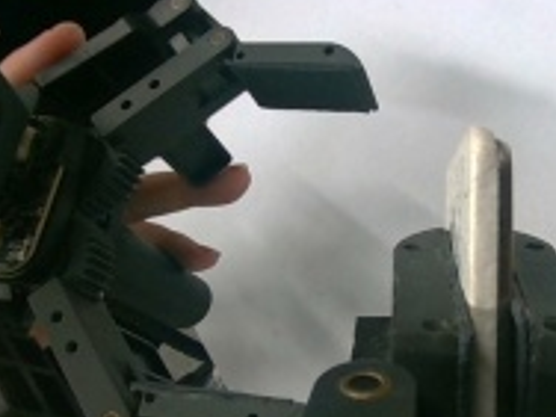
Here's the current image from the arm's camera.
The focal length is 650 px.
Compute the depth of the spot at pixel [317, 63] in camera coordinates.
Maybe 18.9cm.
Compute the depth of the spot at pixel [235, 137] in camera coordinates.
Maybe 40.1cm.
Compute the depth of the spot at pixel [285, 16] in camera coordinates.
Maybe 40.1cm.
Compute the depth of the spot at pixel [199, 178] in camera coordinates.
Maybe 23.9cm.
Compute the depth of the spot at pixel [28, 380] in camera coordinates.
Maybe 17.9cm.
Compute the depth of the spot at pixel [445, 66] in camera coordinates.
Maybe 25.8cm.
